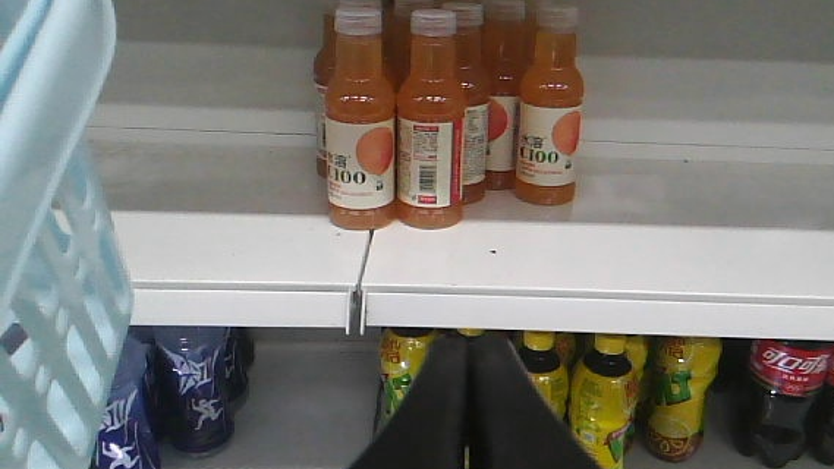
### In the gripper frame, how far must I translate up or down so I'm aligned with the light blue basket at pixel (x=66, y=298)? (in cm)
Go 2.8 centimetres down.

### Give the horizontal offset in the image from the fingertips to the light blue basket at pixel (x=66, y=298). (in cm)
11.3 centimetres left, approximately.

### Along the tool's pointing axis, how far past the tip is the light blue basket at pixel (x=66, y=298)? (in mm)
About 87 millimetres.

